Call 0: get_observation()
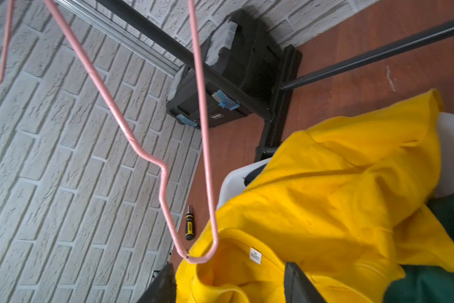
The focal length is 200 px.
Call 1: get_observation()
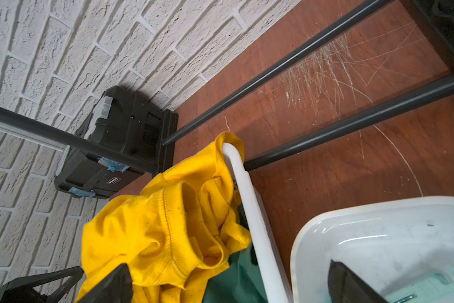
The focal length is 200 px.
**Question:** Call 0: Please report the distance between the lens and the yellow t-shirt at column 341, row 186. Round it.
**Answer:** 0.19 m

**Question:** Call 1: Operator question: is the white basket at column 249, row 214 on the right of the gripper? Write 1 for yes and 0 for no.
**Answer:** 1

